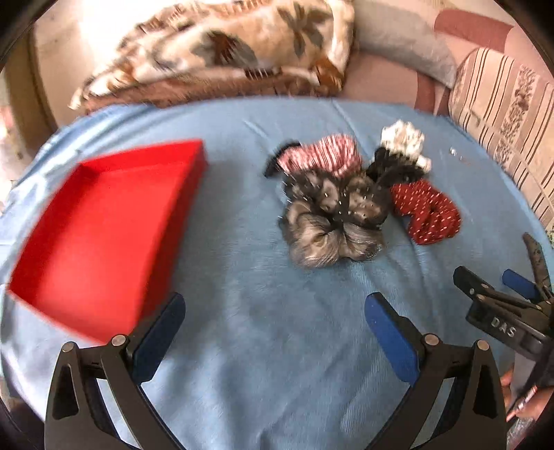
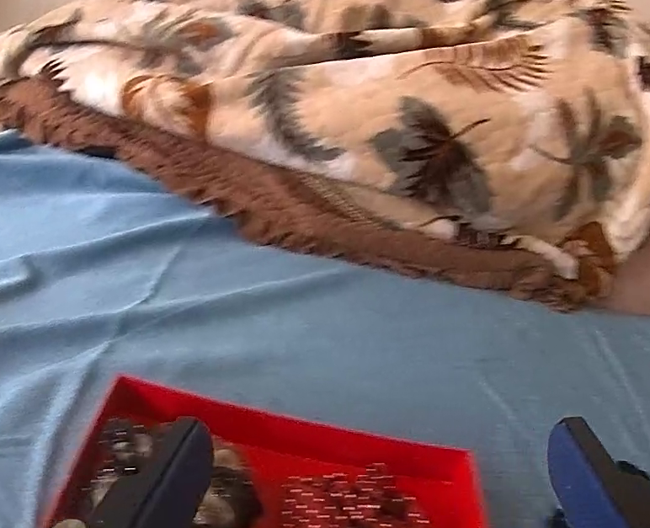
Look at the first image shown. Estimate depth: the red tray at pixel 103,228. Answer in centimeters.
Approximately 18.1cm.
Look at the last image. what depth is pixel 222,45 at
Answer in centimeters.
Approximately 55.5cm.
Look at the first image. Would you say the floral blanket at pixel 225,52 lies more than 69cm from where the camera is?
No.
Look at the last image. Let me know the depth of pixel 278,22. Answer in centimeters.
Approximately 60.9cm.
